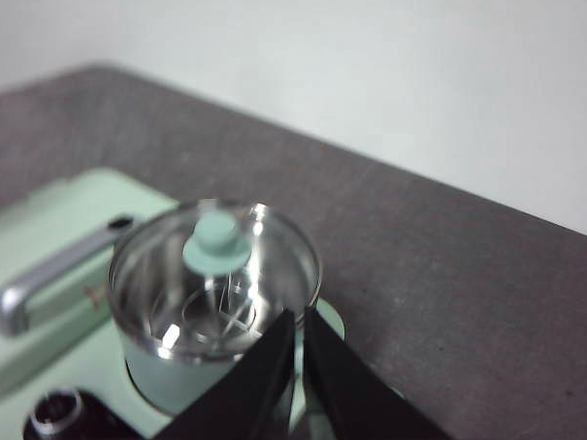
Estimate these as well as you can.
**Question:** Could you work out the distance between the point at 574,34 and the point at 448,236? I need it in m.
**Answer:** 0.288 meters

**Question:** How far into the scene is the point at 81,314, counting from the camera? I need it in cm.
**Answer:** 36.4 centimeters

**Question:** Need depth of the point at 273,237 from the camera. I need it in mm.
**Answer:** 374 millimeters

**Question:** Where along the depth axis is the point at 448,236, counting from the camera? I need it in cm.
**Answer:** 61.0 centimeters

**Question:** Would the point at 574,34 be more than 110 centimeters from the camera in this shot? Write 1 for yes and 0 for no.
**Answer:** 0

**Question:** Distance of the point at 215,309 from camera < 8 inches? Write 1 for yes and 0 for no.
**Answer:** 0

